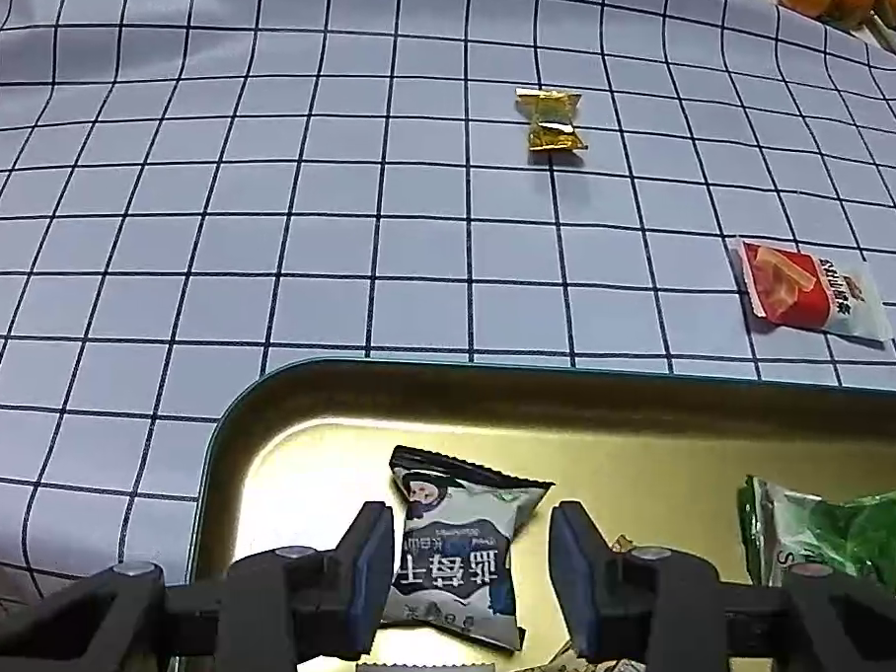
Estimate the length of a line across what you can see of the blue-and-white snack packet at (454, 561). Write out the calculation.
Actual size ≈ 5.6 cm
Edge pixels: (442, 632), (472, 461)
Apparent size = sqrt((472 - 442)^2 + (632 - 461)^2) = 174 px
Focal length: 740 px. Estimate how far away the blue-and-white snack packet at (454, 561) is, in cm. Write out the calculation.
Depth = focal length * actual size / apparent size = 740 * 5.6 / 174 = 23.8 cm
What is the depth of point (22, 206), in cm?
32.2
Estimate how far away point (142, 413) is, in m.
0.27
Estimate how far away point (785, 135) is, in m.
0.40
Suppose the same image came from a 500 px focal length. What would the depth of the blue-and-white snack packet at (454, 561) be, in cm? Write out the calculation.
Depth = focal length * actual size / apparent size = 500 * 5.6 / 174 = 16.1 cm
